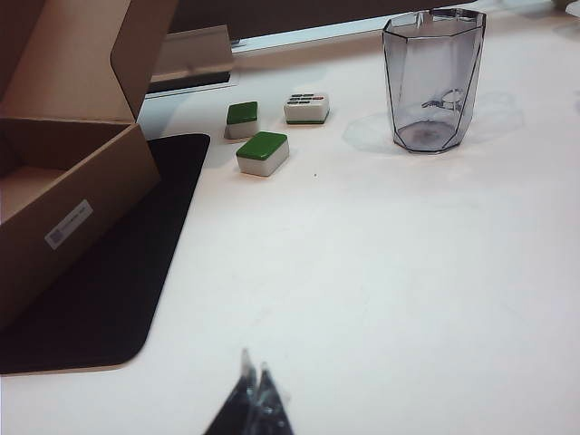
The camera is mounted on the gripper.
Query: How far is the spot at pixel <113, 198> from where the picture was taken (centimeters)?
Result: 33.8 centimeters
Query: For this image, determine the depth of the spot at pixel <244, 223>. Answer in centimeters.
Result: 32.9 centimeters
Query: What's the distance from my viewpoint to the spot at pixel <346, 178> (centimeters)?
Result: 35.9 centimeters
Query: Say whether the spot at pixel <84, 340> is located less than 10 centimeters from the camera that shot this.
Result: no
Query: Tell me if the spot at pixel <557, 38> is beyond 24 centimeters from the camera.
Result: yes
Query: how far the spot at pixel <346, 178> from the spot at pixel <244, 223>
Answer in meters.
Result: 0.099 meters
